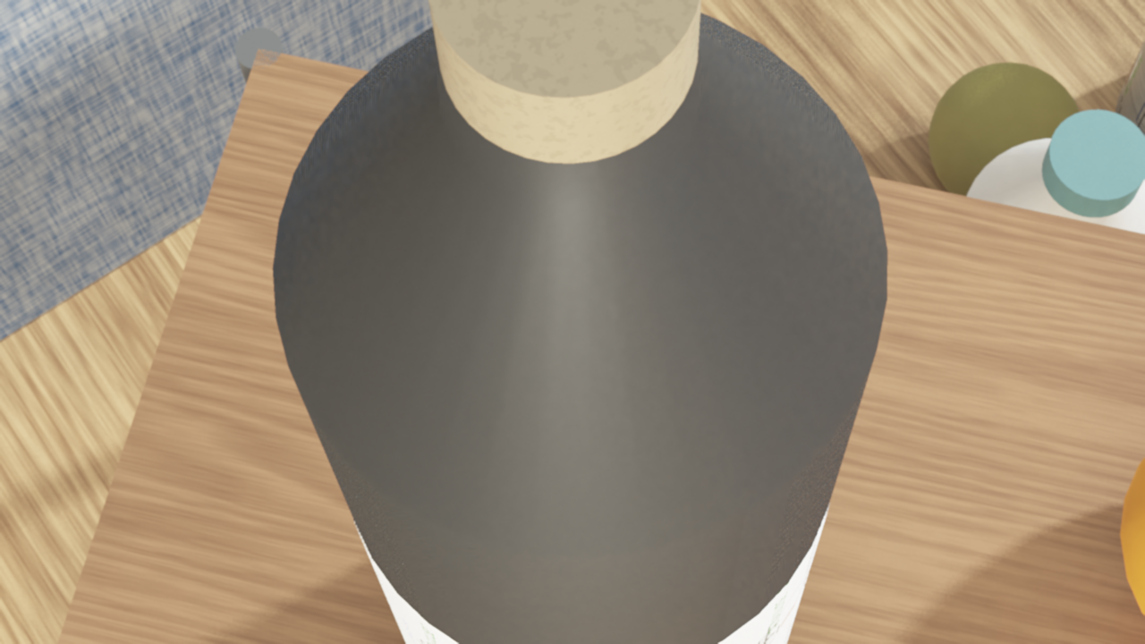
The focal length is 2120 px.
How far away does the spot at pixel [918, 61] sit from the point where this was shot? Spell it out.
Eighty-five centimetres

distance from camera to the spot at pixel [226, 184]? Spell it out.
Fifty-seven centimetres

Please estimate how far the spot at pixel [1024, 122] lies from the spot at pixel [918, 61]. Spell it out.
Nine centimetres

